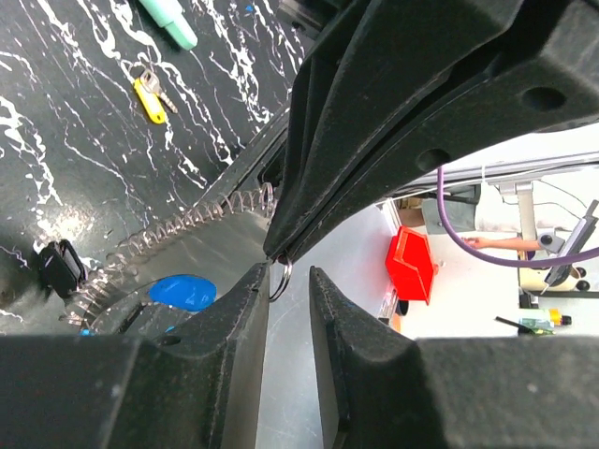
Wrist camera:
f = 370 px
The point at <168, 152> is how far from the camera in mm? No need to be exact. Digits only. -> 405
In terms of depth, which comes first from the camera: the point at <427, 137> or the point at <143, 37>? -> point at <427, 137>
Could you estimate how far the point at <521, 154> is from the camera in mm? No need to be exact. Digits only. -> 741
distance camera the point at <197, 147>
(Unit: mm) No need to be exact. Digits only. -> 440
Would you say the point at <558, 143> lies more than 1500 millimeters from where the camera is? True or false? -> false
